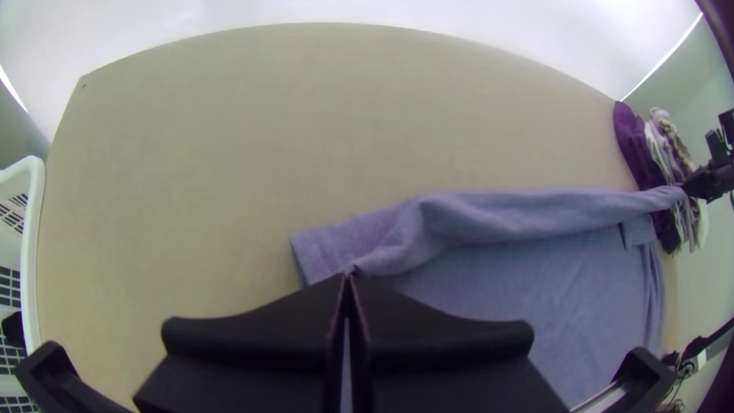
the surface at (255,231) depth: 16.4 centimeters
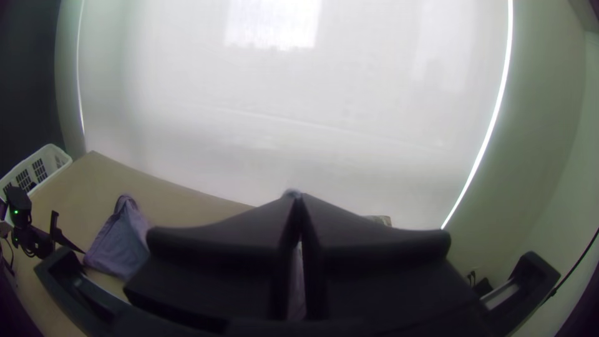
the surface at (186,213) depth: 48.9 centimeters
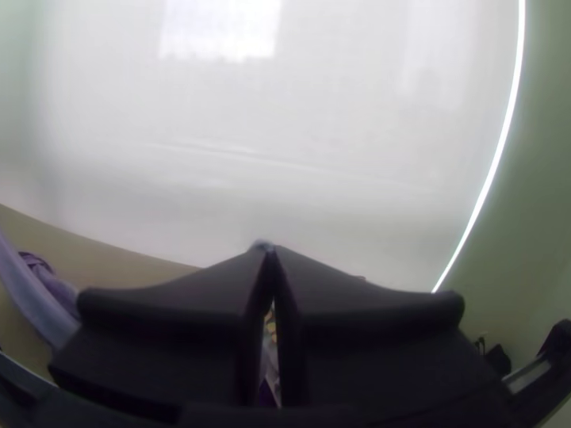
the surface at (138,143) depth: 56.1 centimeters
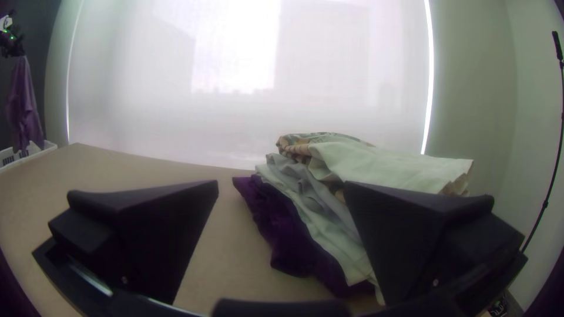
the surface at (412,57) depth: 61.8 centimeters
